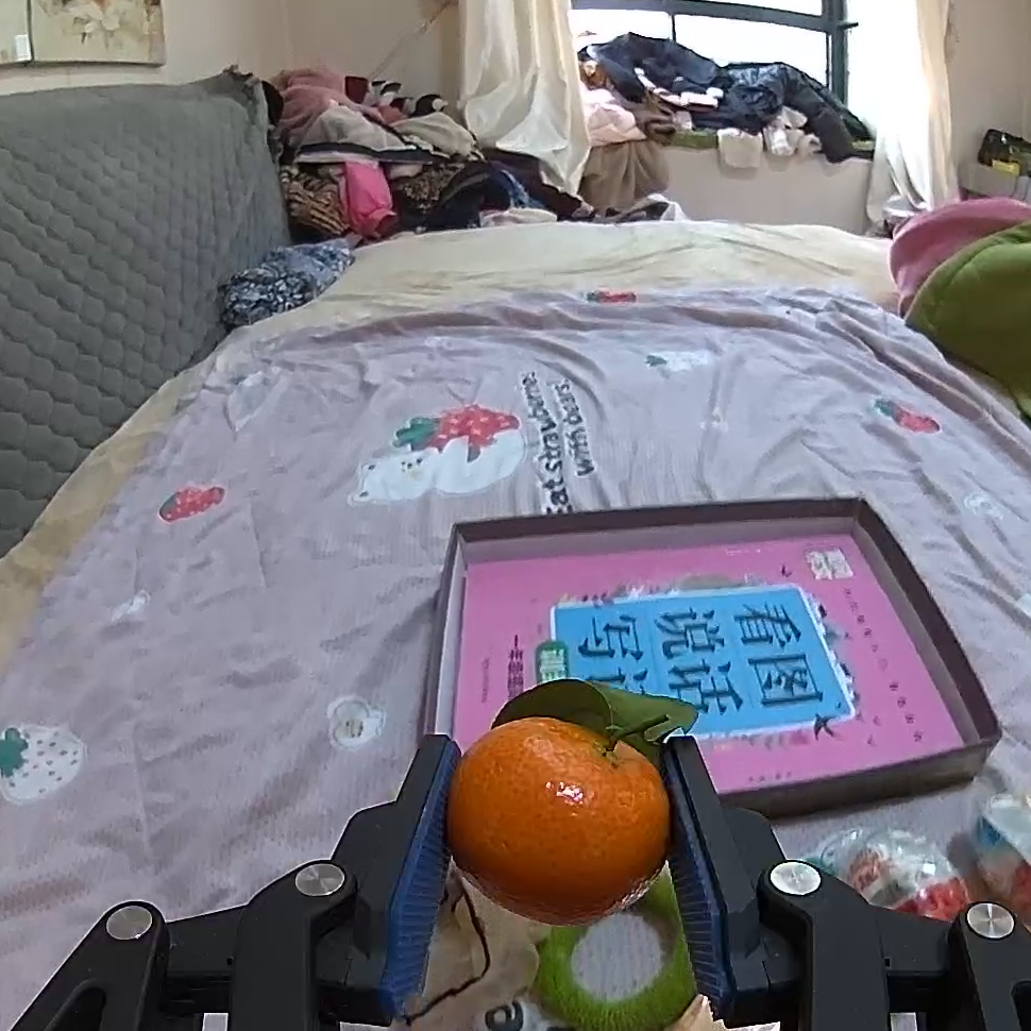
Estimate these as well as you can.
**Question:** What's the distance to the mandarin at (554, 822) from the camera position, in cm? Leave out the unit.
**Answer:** 9.4

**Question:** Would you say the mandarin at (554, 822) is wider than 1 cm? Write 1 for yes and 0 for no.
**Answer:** 1

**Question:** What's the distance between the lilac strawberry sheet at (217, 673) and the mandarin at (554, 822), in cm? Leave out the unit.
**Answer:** 36.3

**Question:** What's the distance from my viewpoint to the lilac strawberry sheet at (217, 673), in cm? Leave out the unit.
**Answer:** 38.0

